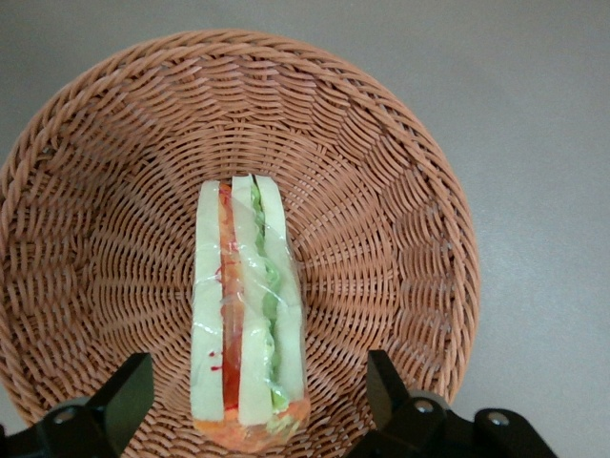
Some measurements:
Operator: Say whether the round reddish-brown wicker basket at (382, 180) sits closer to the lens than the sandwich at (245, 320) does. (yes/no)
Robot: No
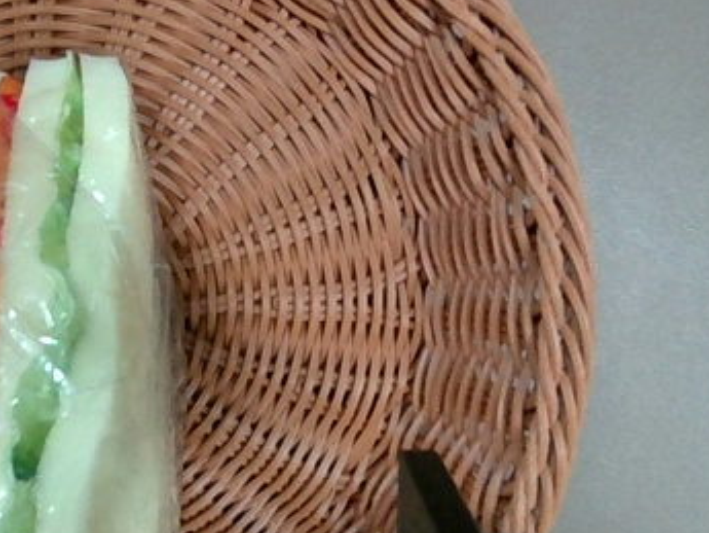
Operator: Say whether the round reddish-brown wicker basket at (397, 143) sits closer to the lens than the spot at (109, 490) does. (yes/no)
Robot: No
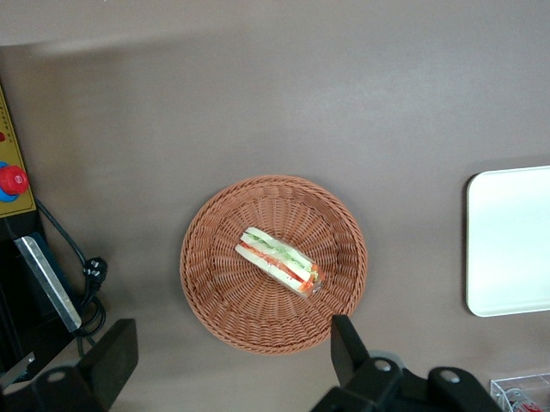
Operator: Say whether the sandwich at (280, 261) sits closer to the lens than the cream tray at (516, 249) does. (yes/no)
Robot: Yes
